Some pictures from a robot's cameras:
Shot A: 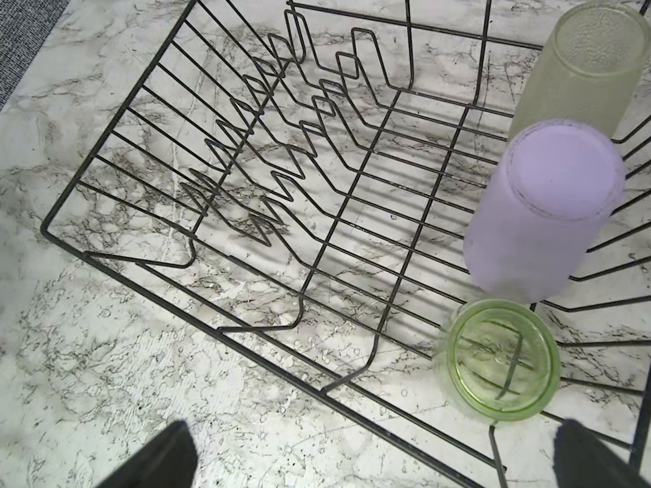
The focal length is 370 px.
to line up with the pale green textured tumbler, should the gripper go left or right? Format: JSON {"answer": "right"}
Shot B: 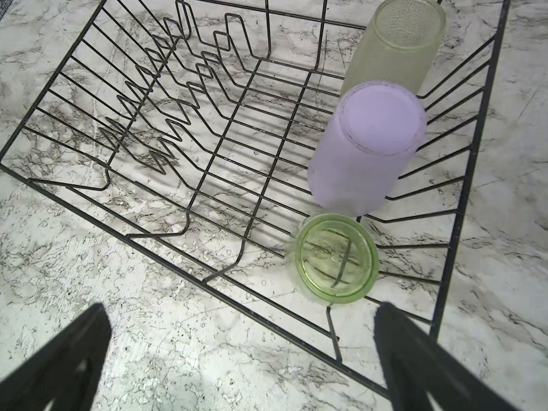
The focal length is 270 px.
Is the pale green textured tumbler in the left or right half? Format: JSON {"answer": "right"}
